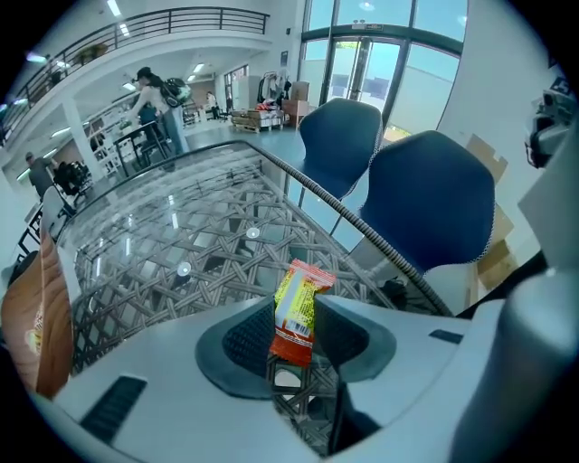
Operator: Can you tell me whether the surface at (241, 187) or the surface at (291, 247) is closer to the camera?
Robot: The surface at (291, 247).
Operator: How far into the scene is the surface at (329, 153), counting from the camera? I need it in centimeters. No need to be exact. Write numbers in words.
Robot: Sixty-two centimetres.
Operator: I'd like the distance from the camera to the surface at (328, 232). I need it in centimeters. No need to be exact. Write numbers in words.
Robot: Seventeen centimetres.
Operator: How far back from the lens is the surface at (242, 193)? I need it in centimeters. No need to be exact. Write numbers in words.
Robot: Twenty-one centimetres.
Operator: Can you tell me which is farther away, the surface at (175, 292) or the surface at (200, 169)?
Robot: The surface at (200, 169).
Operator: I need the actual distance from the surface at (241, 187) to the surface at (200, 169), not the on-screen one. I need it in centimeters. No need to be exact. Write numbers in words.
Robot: Thirteen centimetres.
